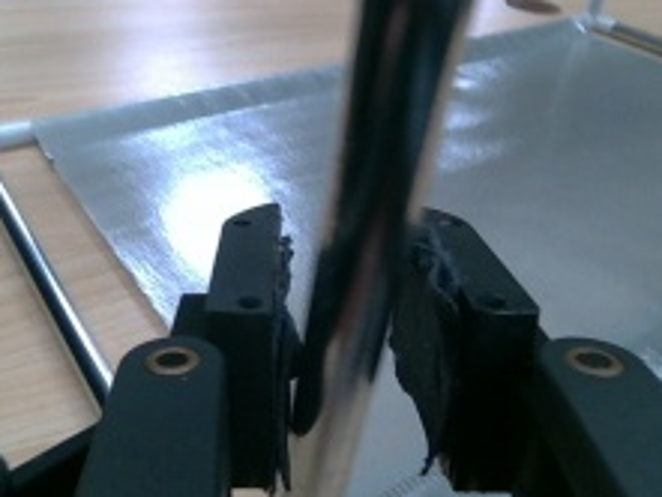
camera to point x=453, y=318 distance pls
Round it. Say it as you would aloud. eight centimetres
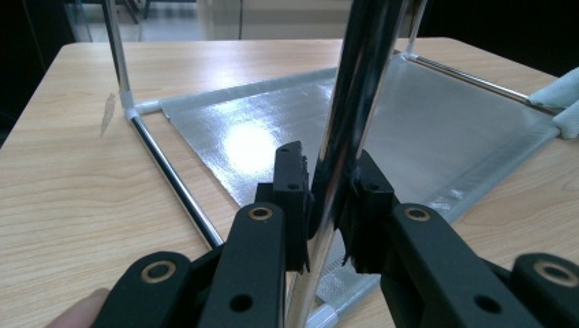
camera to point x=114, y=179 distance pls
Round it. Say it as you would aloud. twenty-two centimetres
